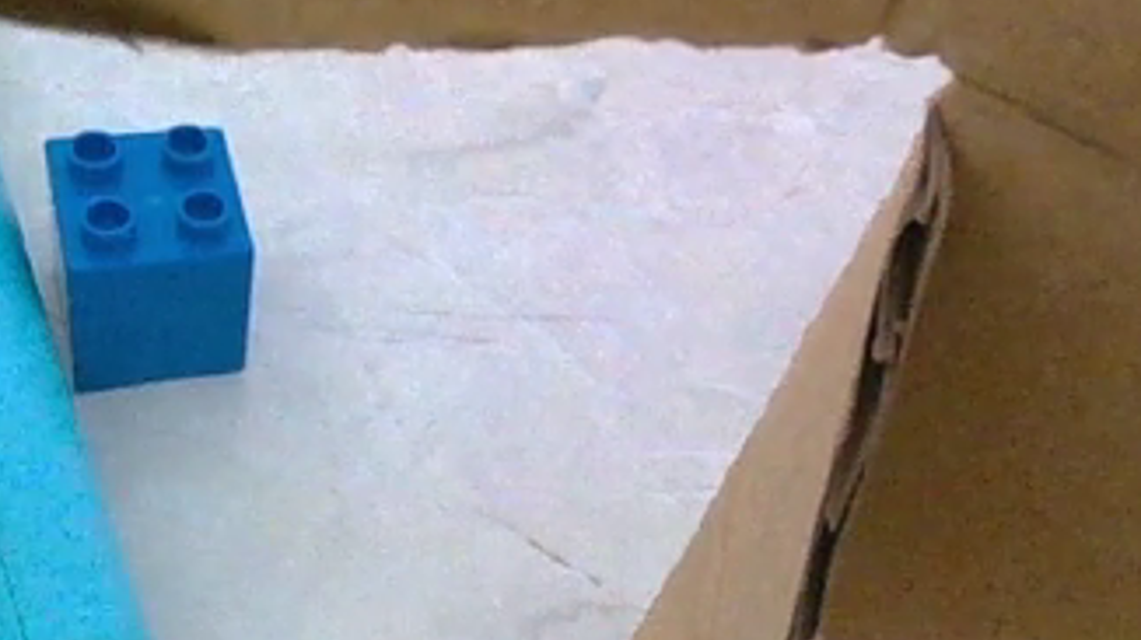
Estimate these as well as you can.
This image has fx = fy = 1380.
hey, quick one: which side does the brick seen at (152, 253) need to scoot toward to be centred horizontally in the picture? Right.
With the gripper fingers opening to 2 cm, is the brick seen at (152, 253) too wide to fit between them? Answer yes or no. Yes.
